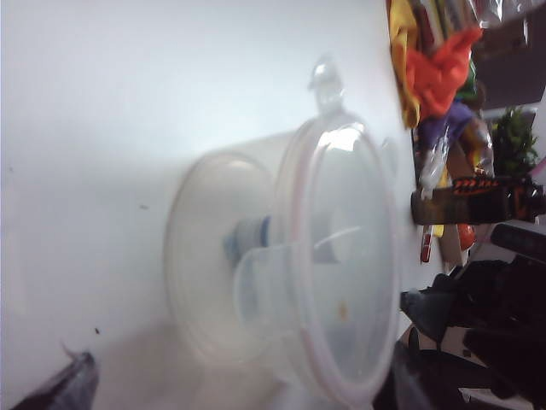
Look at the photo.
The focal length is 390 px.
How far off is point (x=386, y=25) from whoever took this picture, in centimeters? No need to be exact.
67 centimeters
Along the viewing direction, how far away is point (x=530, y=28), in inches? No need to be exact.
32 inches
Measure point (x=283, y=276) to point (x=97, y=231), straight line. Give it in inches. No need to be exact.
3 inches
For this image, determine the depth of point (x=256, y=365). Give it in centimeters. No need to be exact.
26 centimeters
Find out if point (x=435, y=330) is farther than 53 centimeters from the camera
nope
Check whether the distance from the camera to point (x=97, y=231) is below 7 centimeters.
nope
